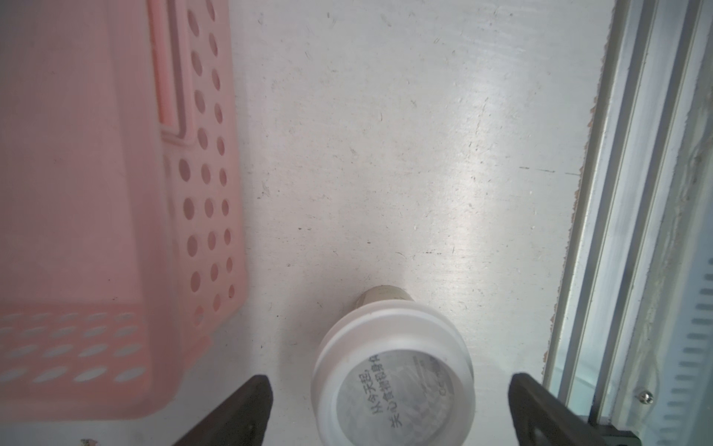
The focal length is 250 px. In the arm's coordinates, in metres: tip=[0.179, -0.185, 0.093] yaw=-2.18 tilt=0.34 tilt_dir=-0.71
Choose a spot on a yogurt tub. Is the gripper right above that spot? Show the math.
Yogurt tub: pixel (414, 372)
Going straight down, the gripper lands at: (375, 371)
Gap right in the image ≈ 0.016 m
Gap up in the image ≈ -0.001 m
Image right, in the arm's axes = (cos(yaw), sin(yaw)) = (cos(-2.18), sin(-2.18)) = (-0.572, -0.820)
Image up, in the arm's axes = (-sin(yaw), cos(yaw)) = (0.820, -0.572)
Move = gap right * image right + gap up * image up = 0.016 * (-0.572, -0.820) + (-0.001) * (0.820, -0.572) = (-0.010, -0.013) m
New position = tip + move = (0.179, -0.185) + (-0.010, -0.013) = (0.169, -0.198) m
Length of the move = sqrt((-0.010)^2 + (-0.013)^2) = 0.016 m
Lined up (within 0.02 m)? 0.016 < 0.02, so yes
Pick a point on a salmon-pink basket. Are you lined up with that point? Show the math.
Salmon-pink basket: pixel (122, 248)
Going straight down, the gripper lands at: (375, 371)
Gap right in the image ≈ -0.156 m
Gap up in the image ≈ 0.037 m
Image right, in the arm's axes = (cos(yaw), sin(yaw)) = (cos(-2.18), sin(-2.18)) = (-0.572, -0.820)
Image up, in the arm's axes = (-sin(yaw), cos(yaw)) = (0.820, -0.572)
Move = gap right * image right + gap up * image up = -0.156 * (-0.572, -0.820) + 0.037 * (0.820, -0.572) = (0.120, 0.107) m
New position = tip + move = (0.179, -0.185) + (0.120, 0.107) = (0.299, -0.078) m
Length of the move = sqrt(0.120^2 + 0.107^2) = 0.161 m
Lined up (within 0.02 m)? 0.161 >= 0.02, so no
